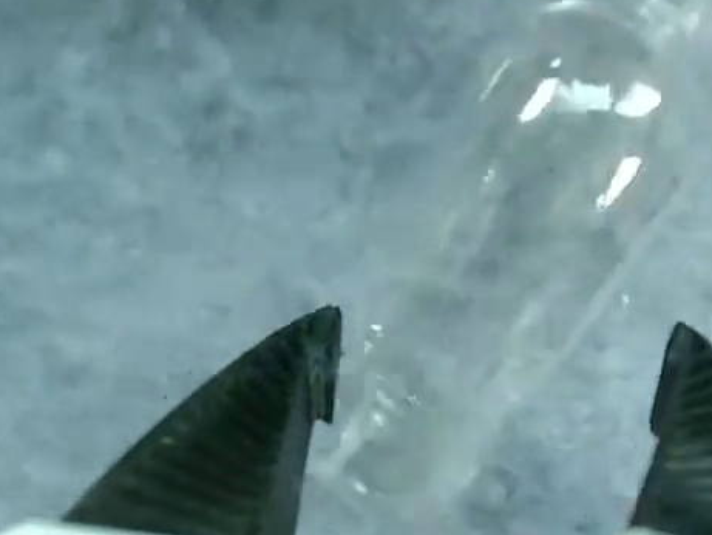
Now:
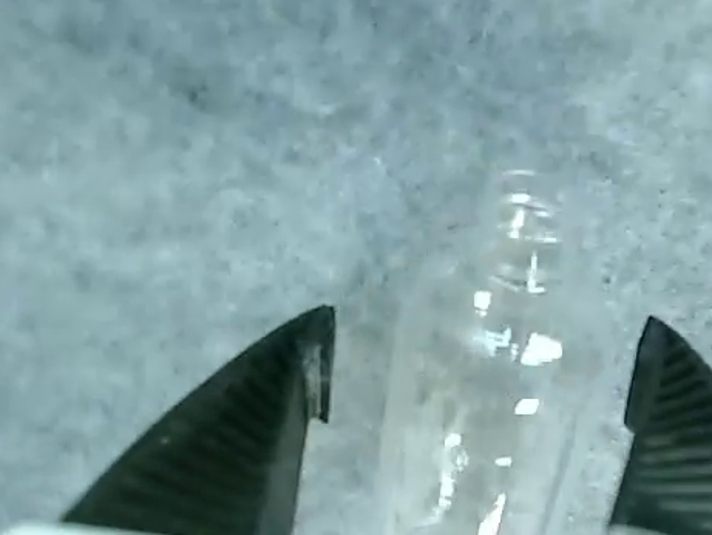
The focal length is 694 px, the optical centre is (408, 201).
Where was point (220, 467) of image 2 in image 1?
on the gripper
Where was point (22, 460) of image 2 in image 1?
out of view
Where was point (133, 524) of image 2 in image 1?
on the gripper
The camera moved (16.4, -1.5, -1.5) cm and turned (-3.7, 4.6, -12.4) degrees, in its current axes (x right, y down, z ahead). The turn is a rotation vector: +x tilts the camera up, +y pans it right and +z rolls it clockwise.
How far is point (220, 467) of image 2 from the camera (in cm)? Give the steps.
Same point in image 1: it moves with the camera, so can't triangulate
Estimated depth ≈ 8.6 cm
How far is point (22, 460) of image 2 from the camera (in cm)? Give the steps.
Same point in image 1: out of view, so can't triangulate
Estimated depth ≈ 18.4 cm
